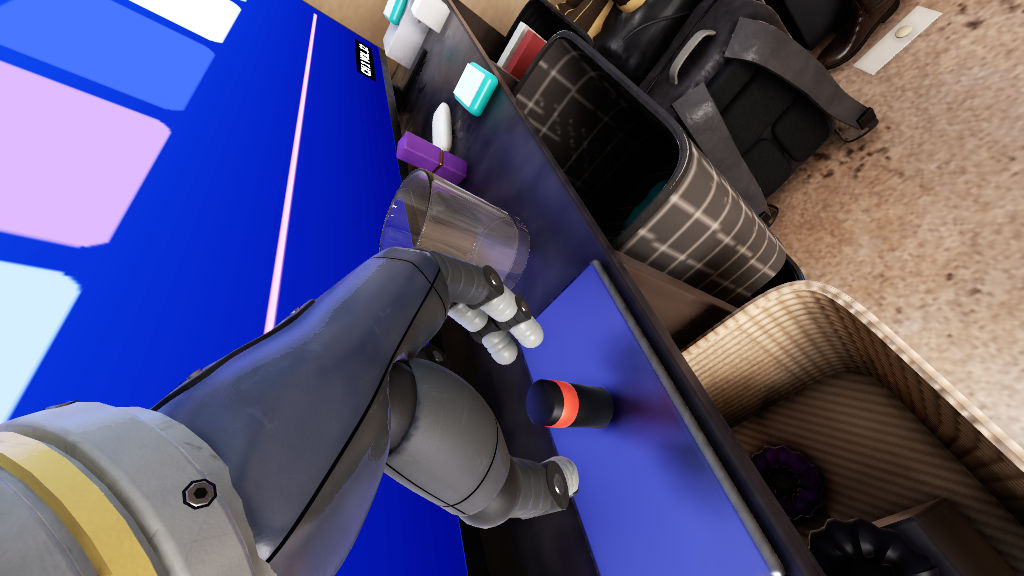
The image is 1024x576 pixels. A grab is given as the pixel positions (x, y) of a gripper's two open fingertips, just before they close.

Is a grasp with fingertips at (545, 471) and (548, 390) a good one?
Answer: No

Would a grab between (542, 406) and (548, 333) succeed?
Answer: No

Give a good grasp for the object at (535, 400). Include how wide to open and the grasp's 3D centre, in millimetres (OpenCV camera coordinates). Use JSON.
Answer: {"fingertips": [[580, 449], [583, 363]], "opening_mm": 44, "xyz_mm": [37, 62, 210]}

